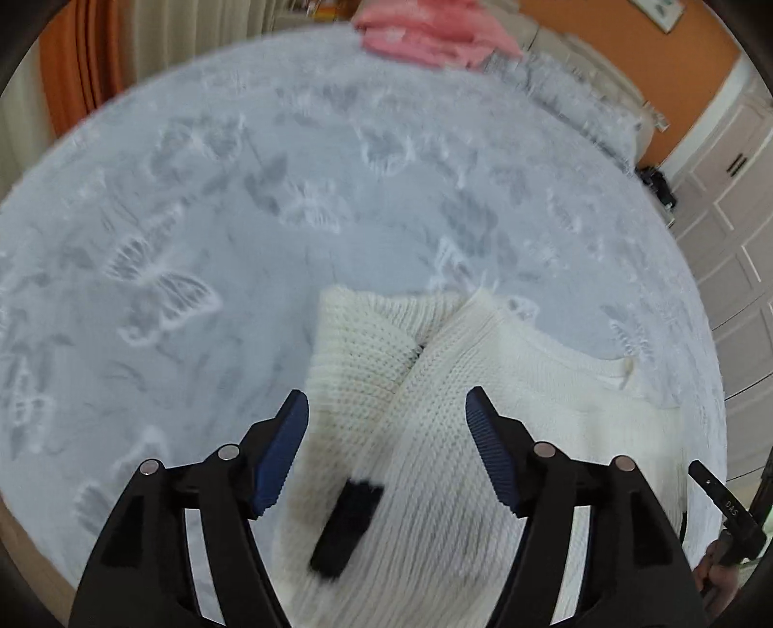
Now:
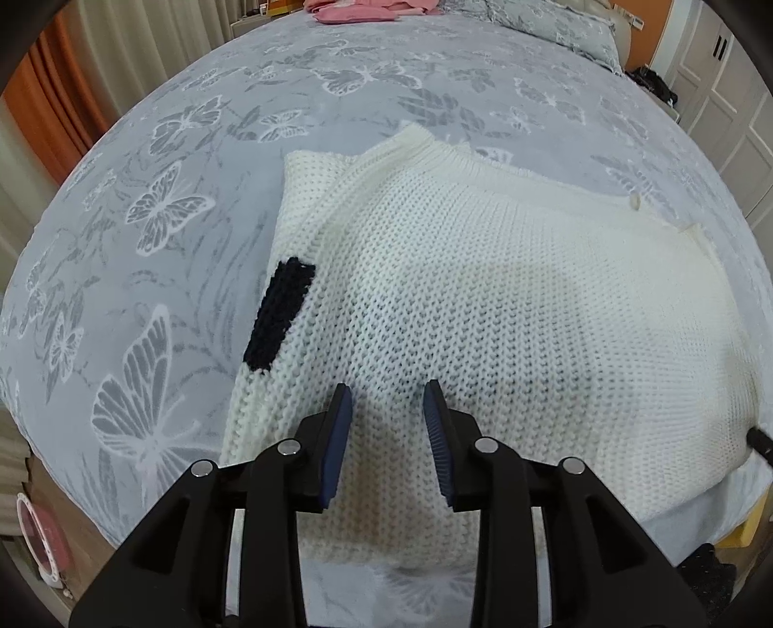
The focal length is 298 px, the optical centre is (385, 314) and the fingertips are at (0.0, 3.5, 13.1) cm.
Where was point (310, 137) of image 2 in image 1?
[342, 239]
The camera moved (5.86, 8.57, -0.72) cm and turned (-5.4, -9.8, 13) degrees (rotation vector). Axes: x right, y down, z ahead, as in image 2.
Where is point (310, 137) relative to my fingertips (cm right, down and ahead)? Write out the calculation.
Same point in image 1: (342, 239)
Lens distortion: too large to triangulate
Depth by eye ≈ 23.2 cm
Right of the camera ≈ -6.8 cm
Down from the camera ≈ -16.2 cm
From the fingertips = (right, down, depth) - fingertips = (-6.8, -16.2, 23.2) - (0.0, 3.5, 13.1) = (-6.8, -19.7, 10.1) cm
Would closing now pinch that exact spot? no
